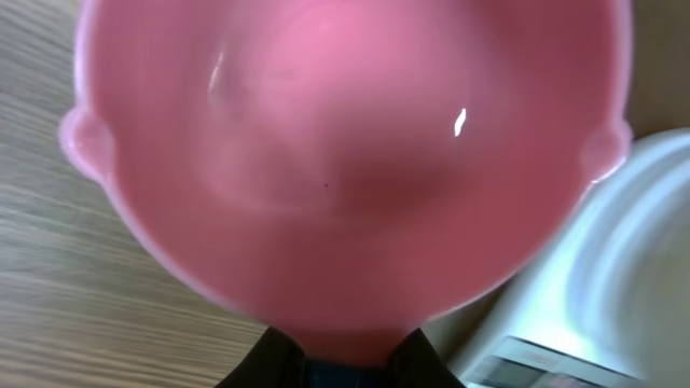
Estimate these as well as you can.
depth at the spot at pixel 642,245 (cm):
17.6
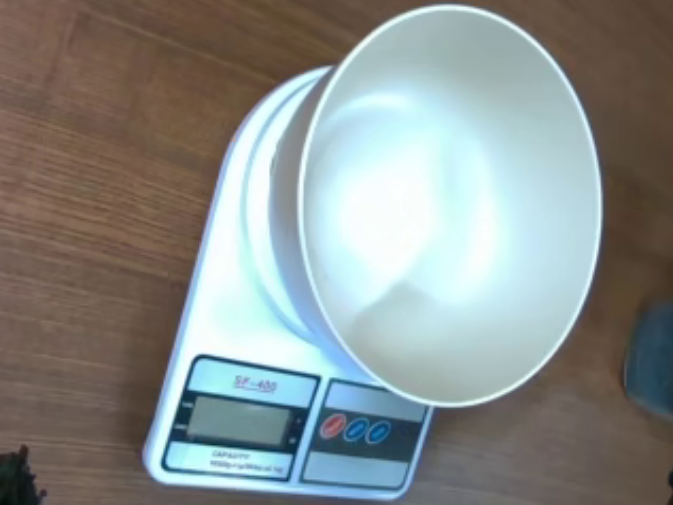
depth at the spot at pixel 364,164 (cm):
34.1
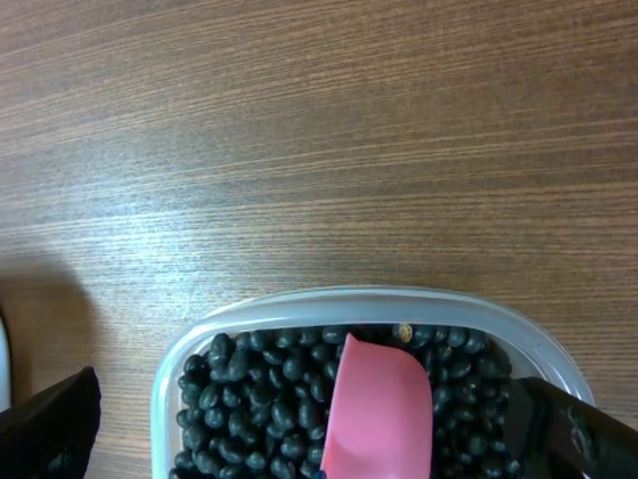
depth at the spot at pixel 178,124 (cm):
26.8
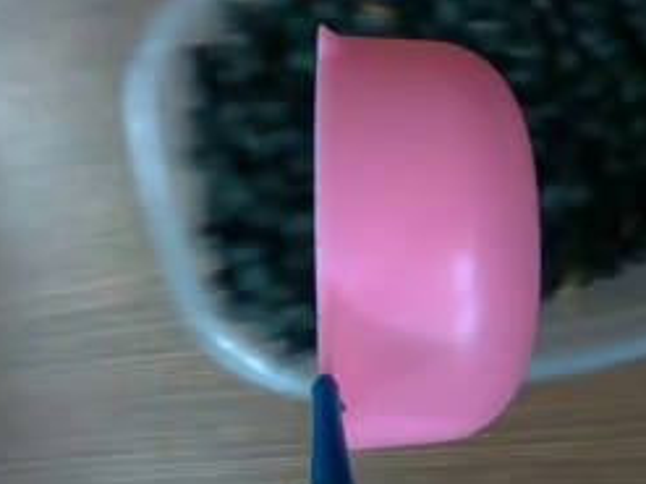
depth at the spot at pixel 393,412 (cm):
14.8
